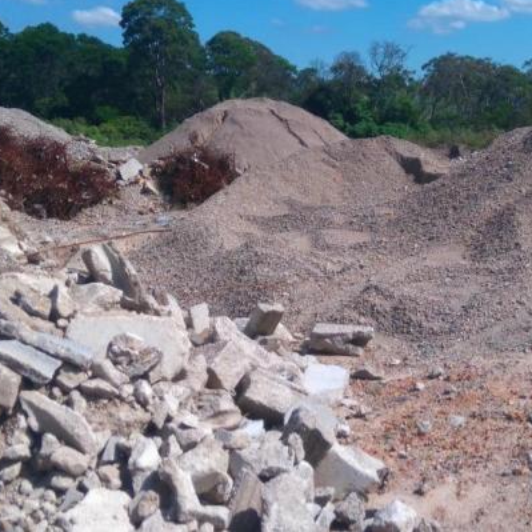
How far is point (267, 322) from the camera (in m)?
6.84
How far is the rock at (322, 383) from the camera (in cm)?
585.2
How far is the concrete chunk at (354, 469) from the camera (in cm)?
445.7
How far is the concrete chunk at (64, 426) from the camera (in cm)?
432.0
